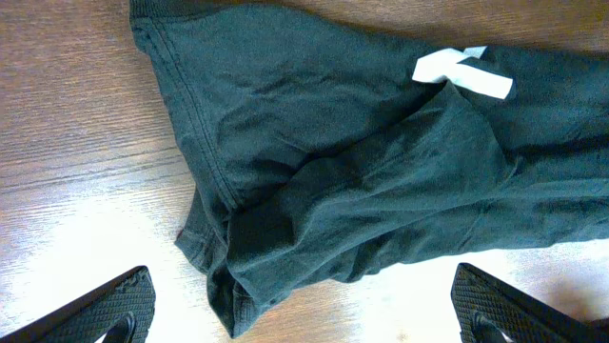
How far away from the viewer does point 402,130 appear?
0.703ft

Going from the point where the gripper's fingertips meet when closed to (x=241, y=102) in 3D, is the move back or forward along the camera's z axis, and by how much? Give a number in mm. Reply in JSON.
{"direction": "forward", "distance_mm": 102}

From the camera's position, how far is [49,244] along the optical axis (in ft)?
0.767

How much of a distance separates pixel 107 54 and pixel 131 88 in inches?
0.87

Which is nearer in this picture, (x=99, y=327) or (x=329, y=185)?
(x=99, y=327)

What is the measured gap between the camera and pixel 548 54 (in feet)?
0.742

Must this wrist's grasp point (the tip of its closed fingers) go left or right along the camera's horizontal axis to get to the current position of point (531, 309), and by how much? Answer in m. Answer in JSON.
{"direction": "right", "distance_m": 0.049}

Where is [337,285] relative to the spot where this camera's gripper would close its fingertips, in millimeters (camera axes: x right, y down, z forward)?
(32, 77, 208)

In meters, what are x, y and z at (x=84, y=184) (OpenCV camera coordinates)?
(-0.157, 0.009, 0.217)

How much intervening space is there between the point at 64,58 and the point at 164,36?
0.064 metres

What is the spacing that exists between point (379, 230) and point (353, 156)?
0.071 m

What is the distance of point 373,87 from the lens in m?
0.208

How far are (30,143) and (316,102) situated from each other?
0.188m

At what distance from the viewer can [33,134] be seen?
0.197 m

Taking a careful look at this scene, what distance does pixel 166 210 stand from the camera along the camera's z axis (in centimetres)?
23.6

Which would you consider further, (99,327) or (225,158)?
(225,158)

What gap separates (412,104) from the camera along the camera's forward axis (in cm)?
22.0

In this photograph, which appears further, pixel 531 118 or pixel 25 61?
pixel 531 118

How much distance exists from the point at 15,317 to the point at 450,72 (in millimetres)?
396

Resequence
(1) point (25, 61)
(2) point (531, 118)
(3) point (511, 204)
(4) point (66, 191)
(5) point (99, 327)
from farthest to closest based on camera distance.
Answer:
(3) point (511, 204) → (2) point (531, 118) → (4) point (66, 191) → (1) point (25, 61) → (5) point (99, 327)

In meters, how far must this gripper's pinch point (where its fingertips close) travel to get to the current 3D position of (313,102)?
0.136

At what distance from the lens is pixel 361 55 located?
0.197 metres

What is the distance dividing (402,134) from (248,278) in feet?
0.485

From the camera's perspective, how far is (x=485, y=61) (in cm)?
21.6

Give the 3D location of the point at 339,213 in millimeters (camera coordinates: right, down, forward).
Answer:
(25, 31, 228)

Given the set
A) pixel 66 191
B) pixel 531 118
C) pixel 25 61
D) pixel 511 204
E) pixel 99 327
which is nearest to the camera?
pixel 99 327

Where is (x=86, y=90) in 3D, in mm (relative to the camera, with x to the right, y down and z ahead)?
(-136, -50, 190)
